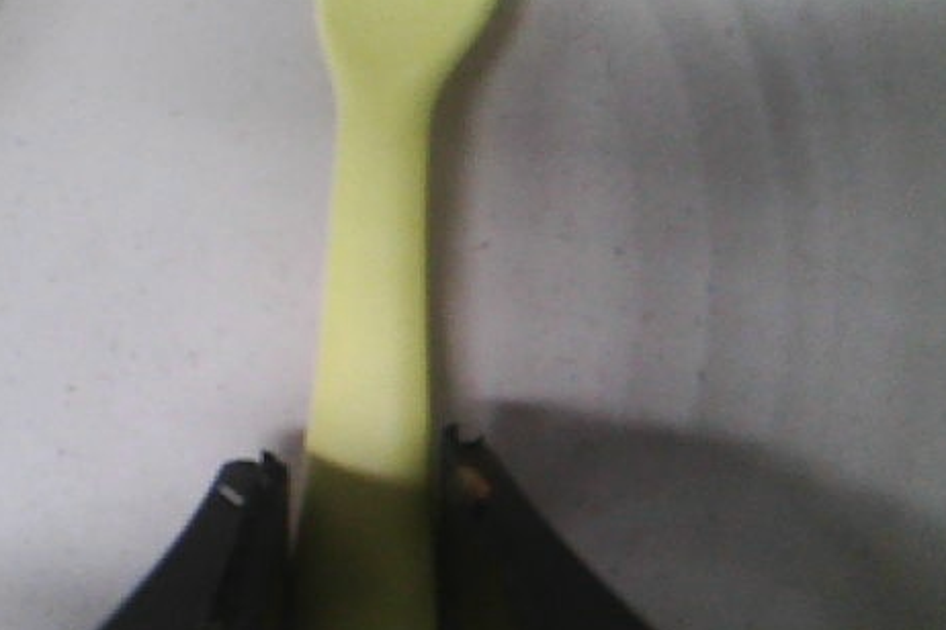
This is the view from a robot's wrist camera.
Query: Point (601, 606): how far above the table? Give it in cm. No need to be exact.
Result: 5 cm
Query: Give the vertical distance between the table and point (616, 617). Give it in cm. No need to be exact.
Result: 5 cm
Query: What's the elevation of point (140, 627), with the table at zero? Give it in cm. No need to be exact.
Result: 6 cm
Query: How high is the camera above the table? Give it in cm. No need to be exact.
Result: 14 cm
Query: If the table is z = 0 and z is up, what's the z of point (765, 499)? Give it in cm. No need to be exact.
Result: 0 cm
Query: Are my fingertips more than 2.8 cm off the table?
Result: No
